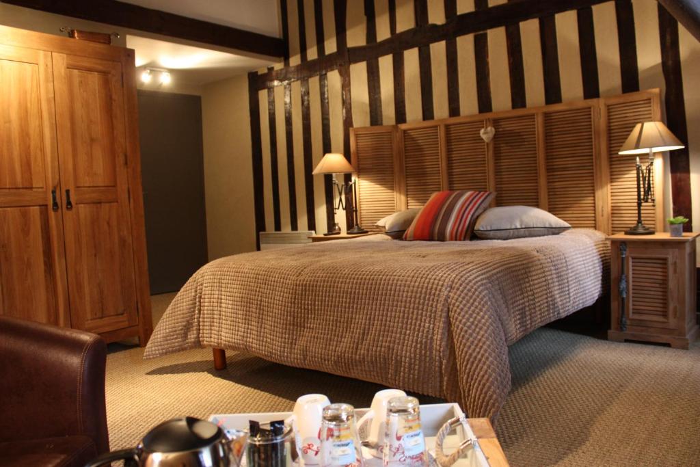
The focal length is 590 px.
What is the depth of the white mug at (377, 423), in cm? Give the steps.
Opposite edges: (397, 389), (371, 455)
True size: about 13.8 cm
Size in the image = sqrt((397 - 371)^2 + (455 - 389)^2) = 71 px
Depth = focal length * true size / size in the image = 590 * 13.8 / 71 = 114.7 cm
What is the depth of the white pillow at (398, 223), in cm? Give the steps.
Opposite edges: (375, 224), (418, 212)
True size: about 32.5 cm
Size in the image = sqrt((418 - 375)^2 + (224 - 212)^2) = 45 px
Depth = focal length * true size / size in the image = 590 * 32.5 / 45 = 426.1 cm
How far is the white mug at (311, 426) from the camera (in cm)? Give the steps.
Opposite edges: (317, 393), (303, 466)
True size: about 14.2 cm
Size in the image = sqrt((317 - 303)^2 + (466 - 393)^2) = 74 px
Depth = focal length * true size / size in the image = 590 * 14.2 / 74 = 113.2 cm
